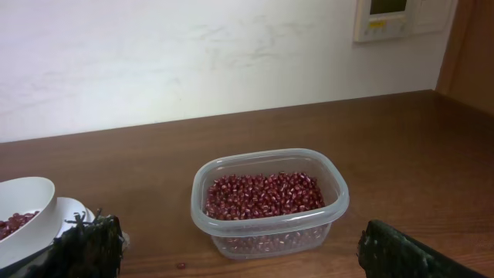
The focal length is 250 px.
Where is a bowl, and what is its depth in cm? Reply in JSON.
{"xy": [241, 236], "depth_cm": 22.3}
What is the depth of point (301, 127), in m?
0.53
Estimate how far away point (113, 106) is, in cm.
58.9
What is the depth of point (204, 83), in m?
0.59
